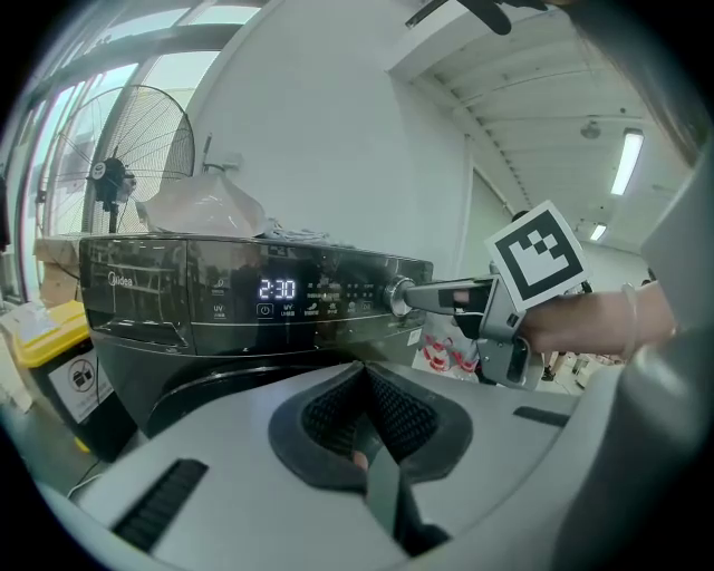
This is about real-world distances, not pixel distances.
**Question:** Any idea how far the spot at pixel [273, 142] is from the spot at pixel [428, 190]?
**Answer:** ~118.5 centimeters.

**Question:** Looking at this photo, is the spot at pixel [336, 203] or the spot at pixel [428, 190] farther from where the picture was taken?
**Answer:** The spot at pixel [428, 190].

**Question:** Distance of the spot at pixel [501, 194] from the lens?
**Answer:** ~231.8 centimeters.

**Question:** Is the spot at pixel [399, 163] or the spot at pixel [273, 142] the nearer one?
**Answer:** The spot at pixel [273, 142].

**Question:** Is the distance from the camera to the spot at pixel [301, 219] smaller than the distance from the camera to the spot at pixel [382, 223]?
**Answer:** Yes.

